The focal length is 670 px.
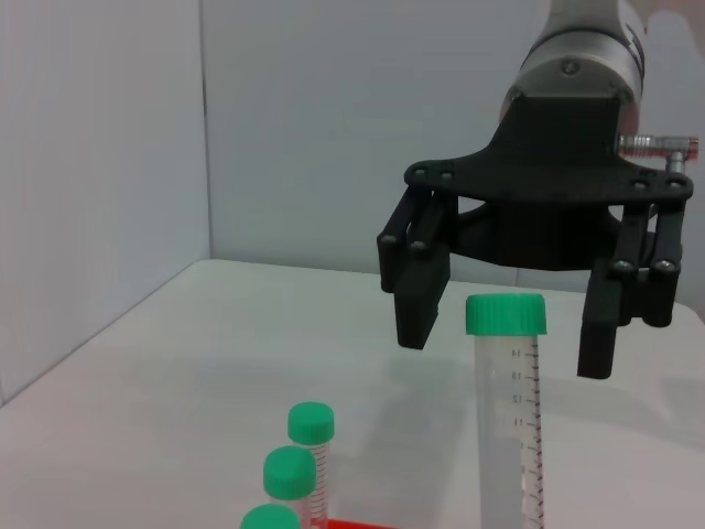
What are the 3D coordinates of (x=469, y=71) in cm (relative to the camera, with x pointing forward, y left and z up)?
(73.8, -13.6, 21.5)

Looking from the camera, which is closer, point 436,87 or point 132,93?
point 132,93

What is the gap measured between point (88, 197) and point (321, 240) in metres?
0.319

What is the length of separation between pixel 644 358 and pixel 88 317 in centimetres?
52.0

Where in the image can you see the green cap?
(506,314)

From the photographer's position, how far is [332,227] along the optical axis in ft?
2.754

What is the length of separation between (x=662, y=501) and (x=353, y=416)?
0.220 metres

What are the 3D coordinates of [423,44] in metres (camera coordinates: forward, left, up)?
(0.737, -0.086, 0.244)

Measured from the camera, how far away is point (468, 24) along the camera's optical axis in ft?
2.364

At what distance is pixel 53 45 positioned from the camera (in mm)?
528

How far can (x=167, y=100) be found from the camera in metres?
0.722

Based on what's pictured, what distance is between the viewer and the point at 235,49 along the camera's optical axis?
78.2cm

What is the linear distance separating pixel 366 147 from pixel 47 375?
424mm

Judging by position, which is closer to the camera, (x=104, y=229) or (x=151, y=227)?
(x=104, y=229)

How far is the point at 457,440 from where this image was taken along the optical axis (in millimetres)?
498

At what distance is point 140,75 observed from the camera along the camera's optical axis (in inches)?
26.04

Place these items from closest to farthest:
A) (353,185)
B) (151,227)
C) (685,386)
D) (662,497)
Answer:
(662,497)
(685,386)
(151,227)
(353,185)

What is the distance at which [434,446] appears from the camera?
0.489 metres
